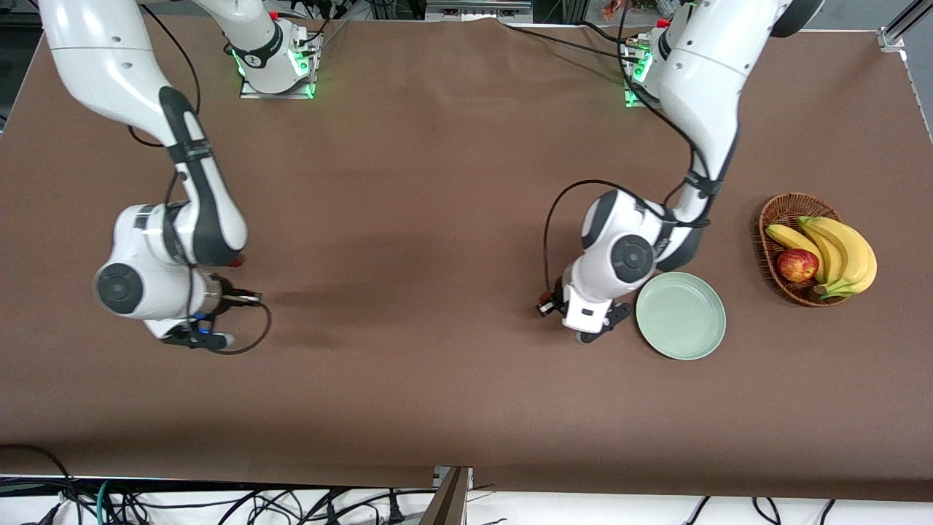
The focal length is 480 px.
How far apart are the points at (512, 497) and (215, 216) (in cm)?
75.2
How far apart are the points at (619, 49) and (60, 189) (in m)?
1.48
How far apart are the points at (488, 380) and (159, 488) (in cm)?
70.8
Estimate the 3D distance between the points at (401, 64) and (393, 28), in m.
0.13
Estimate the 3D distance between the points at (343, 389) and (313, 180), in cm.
51.6
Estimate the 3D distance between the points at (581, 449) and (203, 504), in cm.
77.1
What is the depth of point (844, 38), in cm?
132.2
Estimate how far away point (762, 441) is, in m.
0.99
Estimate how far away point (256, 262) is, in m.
1.11
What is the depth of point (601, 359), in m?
1.04
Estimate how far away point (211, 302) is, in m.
0.81
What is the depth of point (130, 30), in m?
0.62
